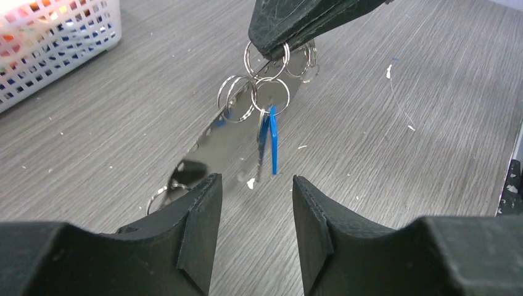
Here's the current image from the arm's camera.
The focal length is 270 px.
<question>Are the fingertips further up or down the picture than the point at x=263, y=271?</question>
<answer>up</answer>
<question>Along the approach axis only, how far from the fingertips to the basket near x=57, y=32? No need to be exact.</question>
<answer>17 cm</answer>
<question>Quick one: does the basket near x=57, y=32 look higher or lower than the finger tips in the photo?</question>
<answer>higher</answer>
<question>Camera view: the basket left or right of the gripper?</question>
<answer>left</answer>
